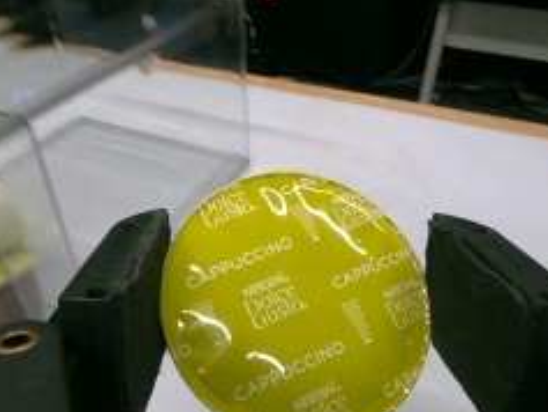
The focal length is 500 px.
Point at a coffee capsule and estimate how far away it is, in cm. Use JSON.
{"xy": [294, 306], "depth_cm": 8.5}
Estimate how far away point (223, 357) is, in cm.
8.4
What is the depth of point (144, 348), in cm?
8.0
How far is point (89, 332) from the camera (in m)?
0.069
